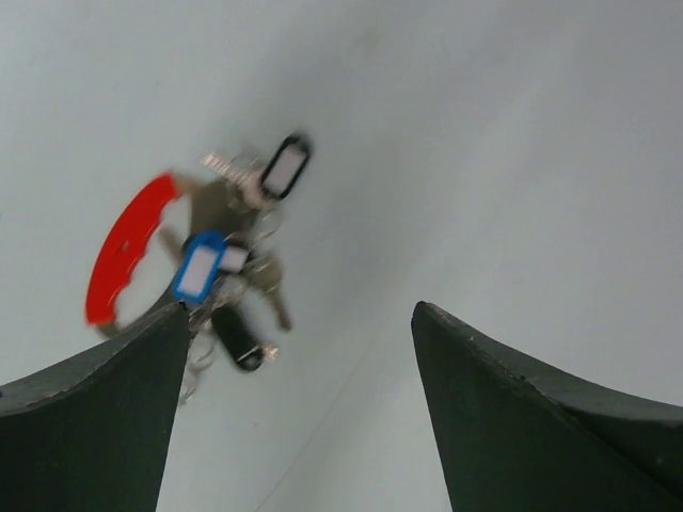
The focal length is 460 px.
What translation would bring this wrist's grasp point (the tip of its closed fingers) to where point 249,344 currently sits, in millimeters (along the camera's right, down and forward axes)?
(-49, 41, 155)

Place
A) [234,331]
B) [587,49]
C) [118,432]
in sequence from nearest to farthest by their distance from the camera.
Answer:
[118,432] < [234,331] < [587,49]

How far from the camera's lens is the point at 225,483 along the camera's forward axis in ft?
0.99

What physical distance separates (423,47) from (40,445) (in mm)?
328

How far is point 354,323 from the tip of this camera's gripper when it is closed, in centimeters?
16.5

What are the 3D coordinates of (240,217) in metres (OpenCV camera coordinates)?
(-0.070, -0.027, 0.313)

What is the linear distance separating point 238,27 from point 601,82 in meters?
0.25

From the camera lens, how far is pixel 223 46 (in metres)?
0.32

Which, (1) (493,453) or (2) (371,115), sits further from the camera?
(2) (371,115)

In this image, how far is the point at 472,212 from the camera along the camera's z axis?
0.32 meters

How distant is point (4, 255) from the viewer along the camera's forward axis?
1.019 feet

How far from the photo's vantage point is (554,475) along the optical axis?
0.228 ft

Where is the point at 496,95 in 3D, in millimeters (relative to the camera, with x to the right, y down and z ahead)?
(105, -109, 321)

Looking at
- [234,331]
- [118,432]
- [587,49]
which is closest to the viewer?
[118,432]

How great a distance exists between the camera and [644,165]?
0.32 m

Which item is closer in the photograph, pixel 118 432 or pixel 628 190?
pixel 118 432

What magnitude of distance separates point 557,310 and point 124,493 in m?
0.29

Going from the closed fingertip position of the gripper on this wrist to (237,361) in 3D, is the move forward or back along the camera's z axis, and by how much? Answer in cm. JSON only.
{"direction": "forward", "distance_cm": 15.5}

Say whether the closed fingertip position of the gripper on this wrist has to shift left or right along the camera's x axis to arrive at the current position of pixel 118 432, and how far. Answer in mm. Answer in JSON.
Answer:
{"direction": "left", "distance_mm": 31}

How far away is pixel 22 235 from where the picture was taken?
12.27 inches

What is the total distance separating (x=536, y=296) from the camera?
0.31m

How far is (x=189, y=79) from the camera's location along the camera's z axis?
32.1 cm

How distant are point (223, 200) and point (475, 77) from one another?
0.19 metres

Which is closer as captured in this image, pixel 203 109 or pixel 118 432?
pixel 118 432

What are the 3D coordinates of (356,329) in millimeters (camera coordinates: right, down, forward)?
(10, 49, 309)

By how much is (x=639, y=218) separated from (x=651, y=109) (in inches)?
2.89

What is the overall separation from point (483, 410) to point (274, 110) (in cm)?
27.2
